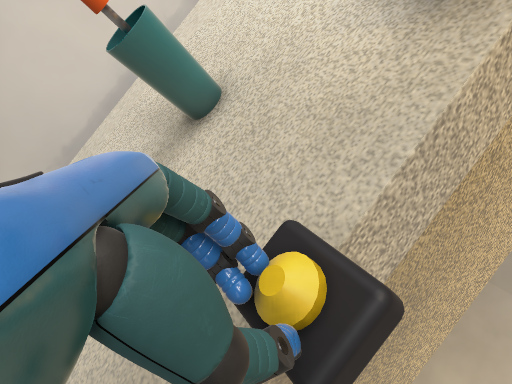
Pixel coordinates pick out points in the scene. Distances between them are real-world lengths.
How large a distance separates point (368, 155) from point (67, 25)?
69.3cm

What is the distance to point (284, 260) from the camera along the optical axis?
0.181m

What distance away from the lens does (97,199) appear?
0.285 ft

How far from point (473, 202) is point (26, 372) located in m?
0.426

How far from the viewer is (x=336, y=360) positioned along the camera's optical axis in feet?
0.518

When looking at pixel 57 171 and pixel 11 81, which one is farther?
pixel 11 81

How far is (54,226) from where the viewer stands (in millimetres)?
69

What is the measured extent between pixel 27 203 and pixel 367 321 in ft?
0.467

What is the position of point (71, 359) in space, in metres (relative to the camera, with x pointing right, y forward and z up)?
(-0.035, 0.066, -0.032)

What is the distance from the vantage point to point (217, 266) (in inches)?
7.26

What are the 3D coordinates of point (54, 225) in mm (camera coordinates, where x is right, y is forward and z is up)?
(-40, 69, -7)

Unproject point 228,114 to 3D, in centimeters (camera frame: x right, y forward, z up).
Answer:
(-3.3, 42.1, 9.3)

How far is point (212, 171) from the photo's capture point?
38.0cm

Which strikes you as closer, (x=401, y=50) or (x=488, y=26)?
(x=488, y=26)

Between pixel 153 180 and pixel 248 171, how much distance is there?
8.85 inches

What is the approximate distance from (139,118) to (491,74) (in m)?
0.514

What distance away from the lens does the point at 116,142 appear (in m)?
0.618

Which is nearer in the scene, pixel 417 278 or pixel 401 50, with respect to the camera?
pixel 401 50

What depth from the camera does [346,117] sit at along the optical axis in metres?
0.294

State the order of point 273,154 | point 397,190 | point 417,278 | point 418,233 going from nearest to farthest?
point 397,190
point 418,233
point 273,154
point 417,278

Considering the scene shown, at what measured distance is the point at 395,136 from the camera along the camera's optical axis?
0.832ft

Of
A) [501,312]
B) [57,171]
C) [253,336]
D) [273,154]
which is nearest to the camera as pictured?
[57,171]

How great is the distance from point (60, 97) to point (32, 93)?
0.049 m
